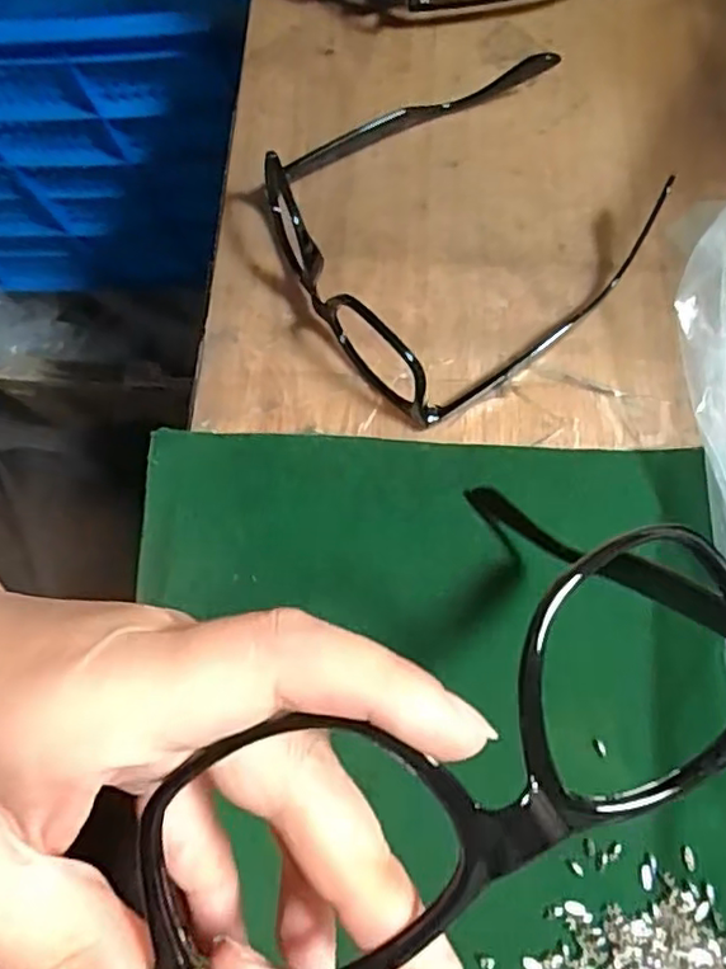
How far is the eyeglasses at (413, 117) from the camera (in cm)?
33.6
